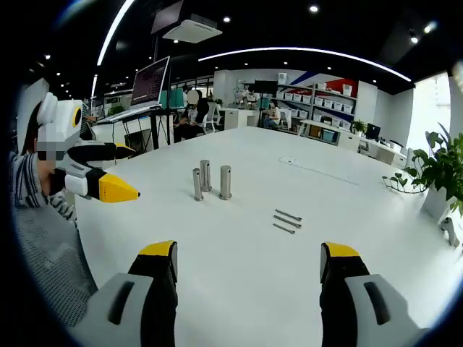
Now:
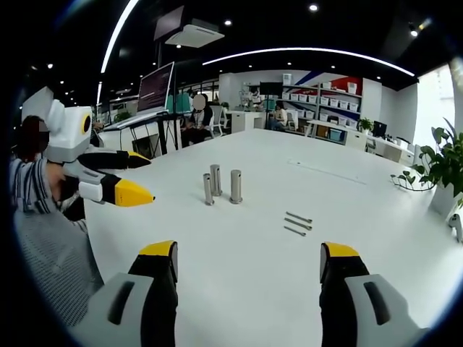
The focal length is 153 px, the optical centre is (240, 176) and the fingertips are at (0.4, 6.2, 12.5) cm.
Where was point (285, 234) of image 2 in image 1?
[275, 232]
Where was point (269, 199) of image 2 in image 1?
[259, 197]
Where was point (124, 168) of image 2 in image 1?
[111, 159]
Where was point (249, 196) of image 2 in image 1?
[239, 193]
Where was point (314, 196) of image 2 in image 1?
[304, 195]
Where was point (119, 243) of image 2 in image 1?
[108, 239]
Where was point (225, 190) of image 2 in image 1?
[214, 186]
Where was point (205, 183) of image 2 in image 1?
[194, 179]
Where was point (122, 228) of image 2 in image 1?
[111, 225]
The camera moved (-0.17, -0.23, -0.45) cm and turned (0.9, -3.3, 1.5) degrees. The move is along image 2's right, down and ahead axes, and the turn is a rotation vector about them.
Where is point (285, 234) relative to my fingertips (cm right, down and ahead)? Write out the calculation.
Same point in image 1: (275, 232)
Lens distortion: small
Without the rotation = (275, 232) rotated by (-0.9, 3.3, -1.5) degrees = (286, 235)
Disparity in x = 286 - 285 = 1 px, too small to triangulate
Estimated depth: about 22.3 cm
Right of the camera: about 7.2 cm
Down from the camera: about 9.2 cm
Offset = (right, down, depth) - fingertips = (7.2, 9.2, 22.3) - (0.4, 6.2, 12.5) = (6.8, 3.0, 9.8) cm
Would closing now pinch that exact spot? no
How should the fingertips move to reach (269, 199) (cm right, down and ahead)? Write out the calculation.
Same point in image 1: (259, 197)
Lens distortion: small
Without the rotation = (259, 197) rotated by (-0.9, 3.3, -1.5) degrees = (269, 199)
Disparity in x = 269 - 269 = 0 px, too small to triangulate
Estimated depth: about 31.2 cm
Right of the camera: about 6.0 cm
Down from the camera: about 4.9 cm
Offset = (right, down, depth) - fingertips = (6.0, 4.9, 31.2) - (0.4, 6.2, 12.5) = (5.6, -1.3, 18.7) cm
Would closing now pinch that exact spot? no
